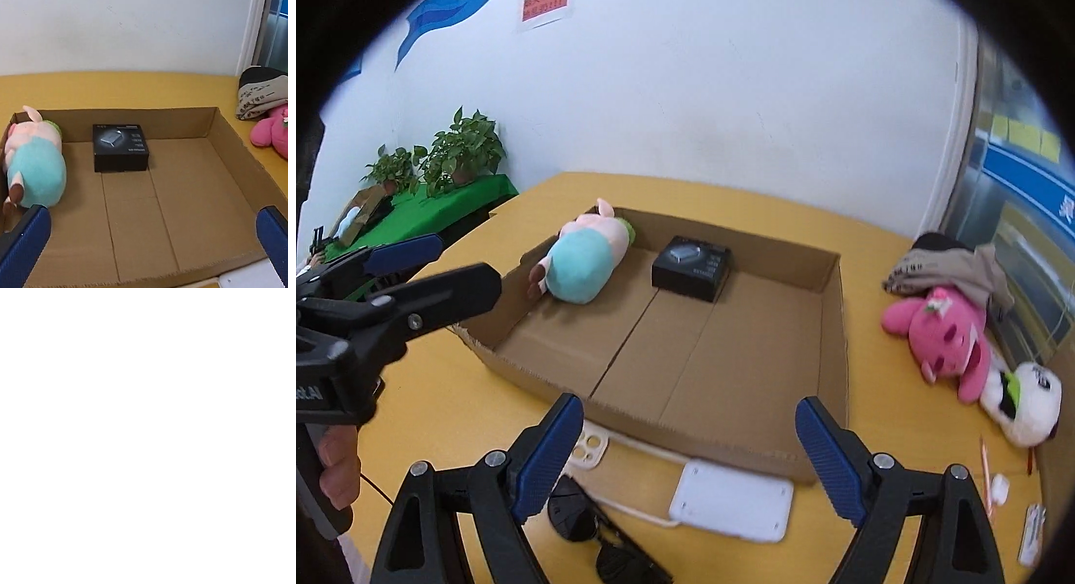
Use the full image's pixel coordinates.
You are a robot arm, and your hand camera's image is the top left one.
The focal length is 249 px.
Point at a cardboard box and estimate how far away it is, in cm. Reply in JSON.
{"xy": [141, 268], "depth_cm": 30.2}
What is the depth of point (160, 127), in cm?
54.7
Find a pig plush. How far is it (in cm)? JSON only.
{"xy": [34, 157], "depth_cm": 31.8}
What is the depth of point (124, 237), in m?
0.344
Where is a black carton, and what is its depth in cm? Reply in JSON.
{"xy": [121, 147], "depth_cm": 45.1}
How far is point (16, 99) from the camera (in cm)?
67.2
